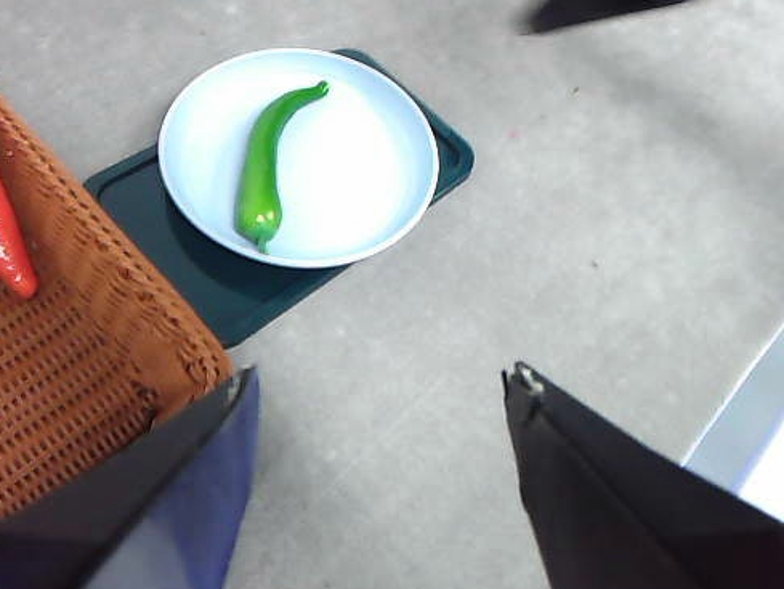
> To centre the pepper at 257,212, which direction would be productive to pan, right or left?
left
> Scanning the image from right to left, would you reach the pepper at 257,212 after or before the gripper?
after
